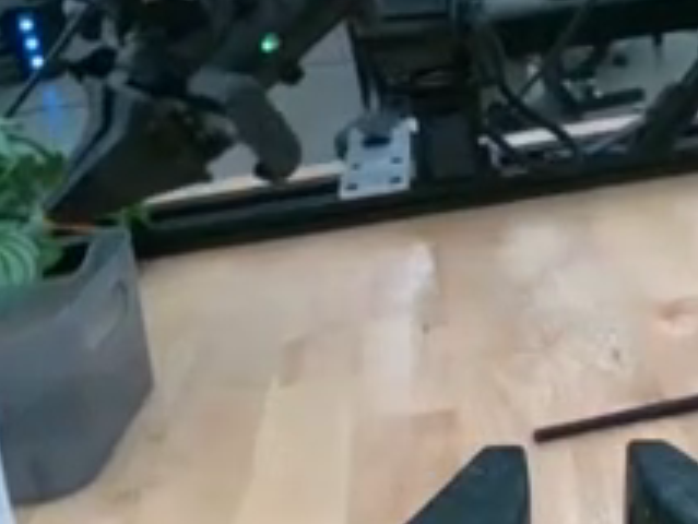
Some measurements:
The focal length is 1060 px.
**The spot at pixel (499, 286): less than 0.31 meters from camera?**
No.

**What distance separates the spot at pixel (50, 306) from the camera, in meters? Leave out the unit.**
0.614

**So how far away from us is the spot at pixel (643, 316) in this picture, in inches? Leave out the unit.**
21.3

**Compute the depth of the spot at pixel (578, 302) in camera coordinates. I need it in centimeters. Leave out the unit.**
57.0

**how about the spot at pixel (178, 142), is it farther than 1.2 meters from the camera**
No.

